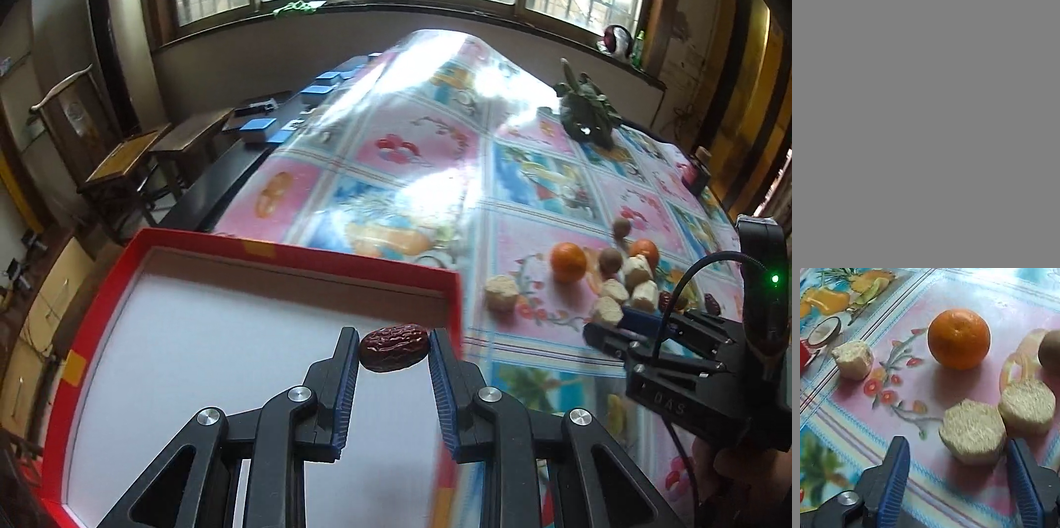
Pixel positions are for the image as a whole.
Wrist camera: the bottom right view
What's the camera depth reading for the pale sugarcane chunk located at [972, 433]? 11.7 cm.
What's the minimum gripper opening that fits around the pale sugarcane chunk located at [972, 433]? 2.9 cm.
